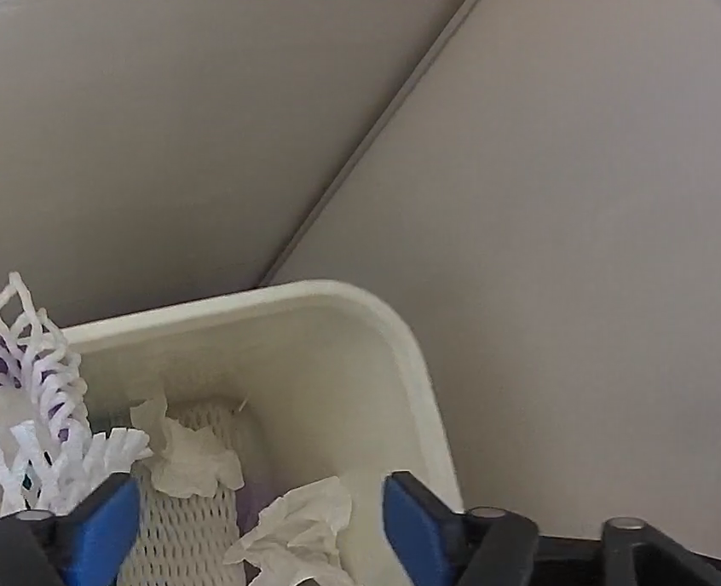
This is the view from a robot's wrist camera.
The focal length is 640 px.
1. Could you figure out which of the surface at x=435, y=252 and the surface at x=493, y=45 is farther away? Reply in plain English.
I think the surface at x=435, y=252.
